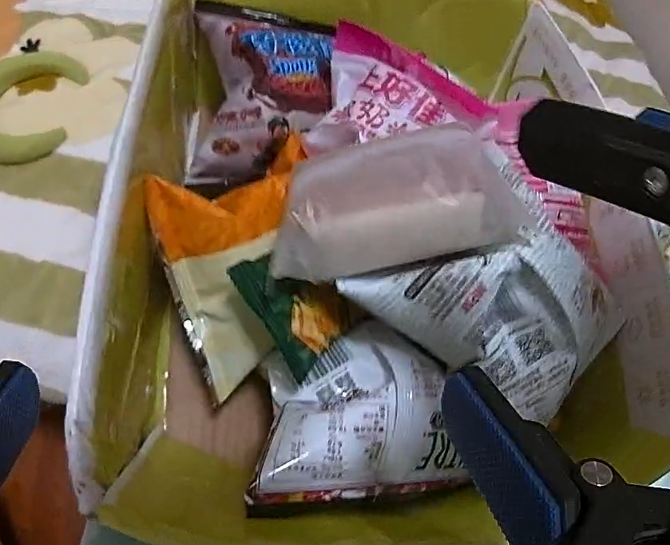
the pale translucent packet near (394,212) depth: 17 centimetres
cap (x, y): no cap in this image
